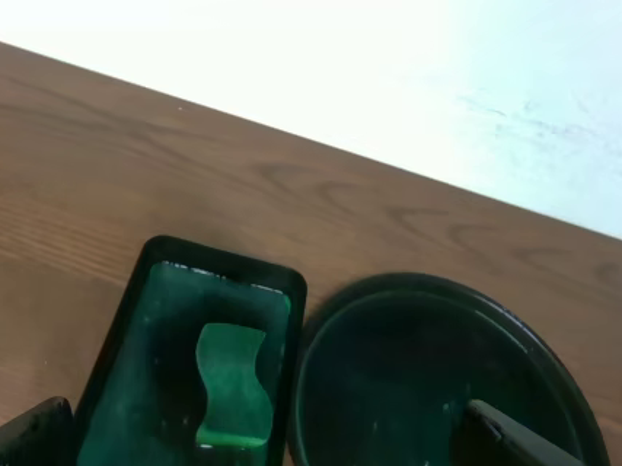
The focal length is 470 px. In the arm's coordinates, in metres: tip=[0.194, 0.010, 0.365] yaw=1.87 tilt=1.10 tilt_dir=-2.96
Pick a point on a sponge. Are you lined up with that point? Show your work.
Sponge: pixel (238, 417)
Where the gripper would land if lowered straight down: below the picture
Gap right in the picture ≈ 0.052 m
Gap up in the picture ≈ 0.111 m
Picture right, in the arm's axes = (cos(yaw), sin(yaw)) = (cos(1.87), sin(1.87)) = (-0.295, 0.956)
Picture up, in the arm's axes = (-sin(yaw), cos(yaw)) = (-0.956, -0.295)
Move = gap right × picture right + gap up × picture up = 0.052 × (-0.295, 0.956) + 0.111 × (-0.956, -0.295) = (-0.121, 0.017) m
New position = tip + move = (0.194, 0.010) + (-0.121, 0.017) = (0.073, 0.027) m
Length of the move = √((-0.121)² + 0.017²) = 0.122 m
Lined up (within 0.02 m)? 0.122 ≥ 0.02, so no
